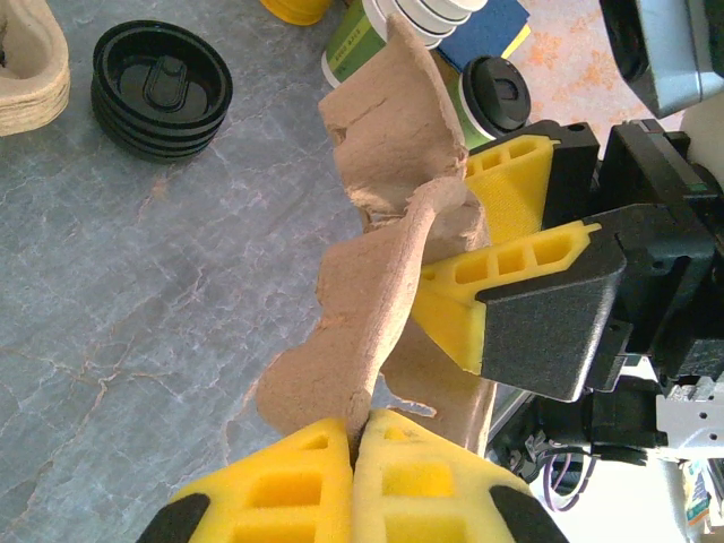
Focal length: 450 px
Prompt: Where along the depth axis is the takeout coffee at 498,95, counting from the camera? Answer in cm.
Response: 42.5

Prompt: Depth of the point at 544,48 from the viewer? Answer in cm.
Response: 67.8

Prompt: The point at 527,303 vs the point at 303,103: is the first one nearer the camera?
Response: yep

Prompt: Please identify which of the point at 248,186 and the point at 63,122 is nearest the camera.
Response: point at 63,122

Prompt: how far away is the point at 248,186 from the takeout coffee at 498,95
Answer in cm.
Response: 25.2

